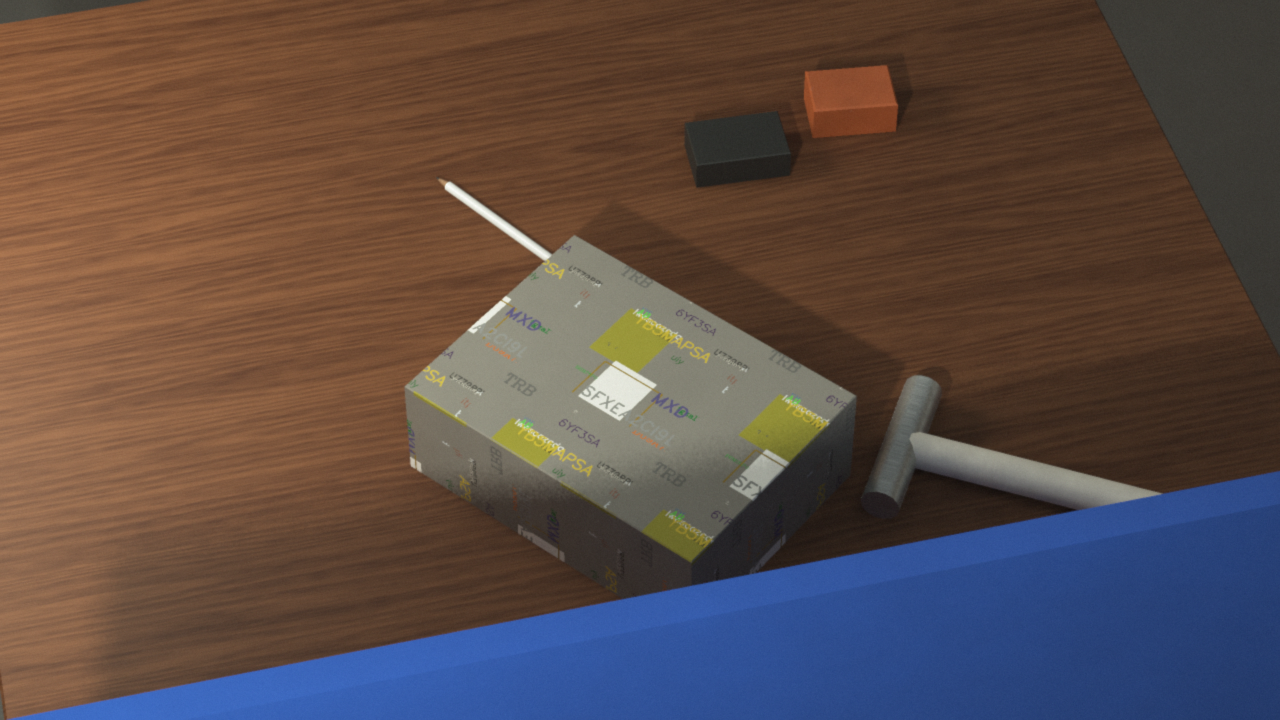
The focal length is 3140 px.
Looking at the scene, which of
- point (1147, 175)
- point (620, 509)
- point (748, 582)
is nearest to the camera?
point (748, 582)

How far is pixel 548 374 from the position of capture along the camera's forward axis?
2.089 m

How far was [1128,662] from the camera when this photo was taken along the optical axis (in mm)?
1639

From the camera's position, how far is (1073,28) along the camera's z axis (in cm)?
244.3

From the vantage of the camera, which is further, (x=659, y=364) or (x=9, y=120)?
(x=9, y=120)

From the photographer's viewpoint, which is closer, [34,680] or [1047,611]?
[1047,611]

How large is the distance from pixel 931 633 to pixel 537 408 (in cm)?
54.8

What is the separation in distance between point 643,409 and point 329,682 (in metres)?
0.607

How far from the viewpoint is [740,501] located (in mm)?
2016

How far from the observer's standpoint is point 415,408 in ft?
6.859

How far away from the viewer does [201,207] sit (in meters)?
2.310

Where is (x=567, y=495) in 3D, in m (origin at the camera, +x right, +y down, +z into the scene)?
(-0.047, 0.088, 2.032)

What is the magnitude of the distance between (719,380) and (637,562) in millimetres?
142

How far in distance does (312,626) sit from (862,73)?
0.629 metres

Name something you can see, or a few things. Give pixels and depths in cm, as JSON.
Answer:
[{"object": "block", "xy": [850, 101], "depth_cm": 234.4}]

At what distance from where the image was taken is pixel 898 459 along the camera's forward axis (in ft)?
6.936

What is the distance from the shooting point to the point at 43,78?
240.3 cm

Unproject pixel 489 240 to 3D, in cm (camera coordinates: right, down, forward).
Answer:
(-11.0, -8.7, 228.8)
